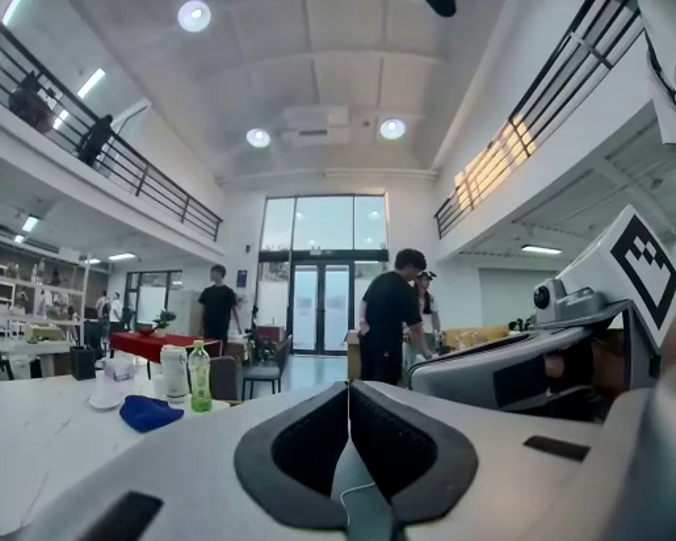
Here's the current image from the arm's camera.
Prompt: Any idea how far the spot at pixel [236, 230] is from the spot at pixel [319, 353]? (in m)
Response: Looks like 3.89 m.

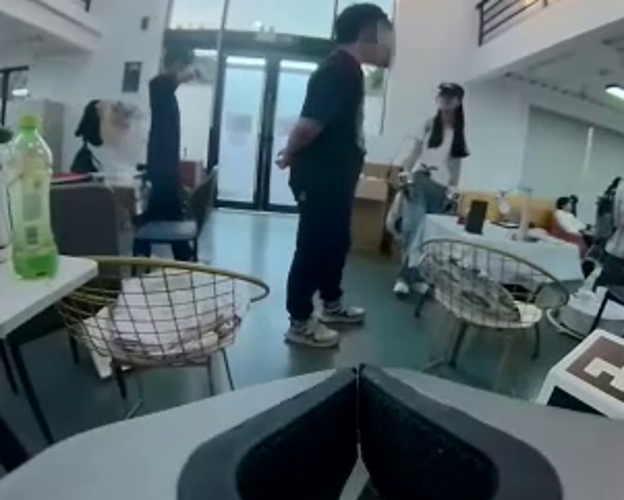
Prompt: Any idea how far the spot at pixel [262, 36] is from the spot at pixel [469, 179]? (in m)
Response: Looks like 3.67 m.

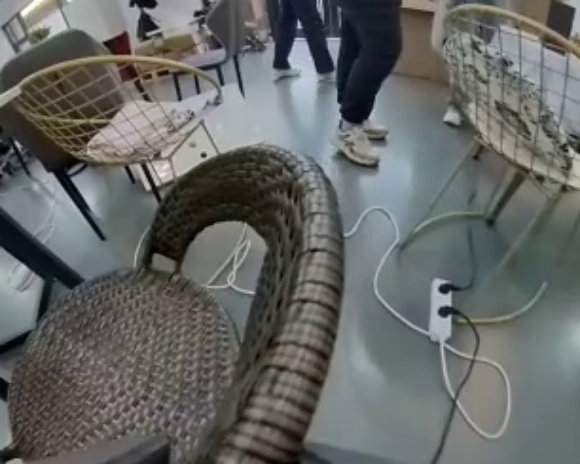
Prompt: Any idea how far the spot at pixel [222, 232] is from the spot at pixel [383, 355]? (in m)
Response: Looks like 0.73 m.

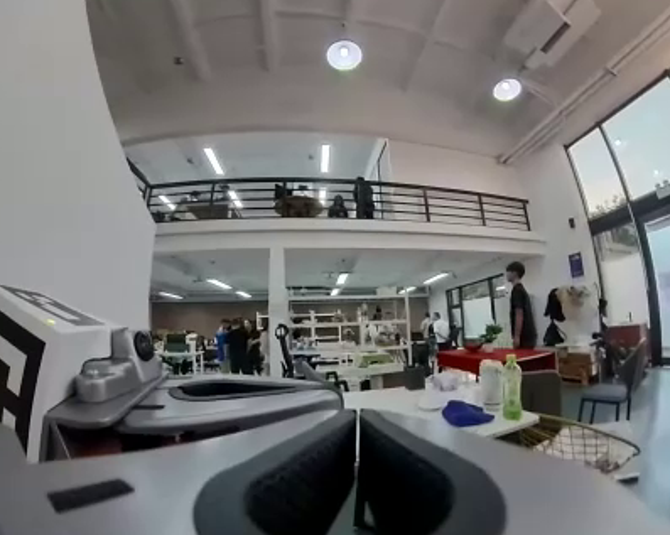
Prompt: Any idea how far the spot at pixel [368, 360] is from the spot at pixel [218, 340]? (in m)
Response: Looks like 3.06 m.

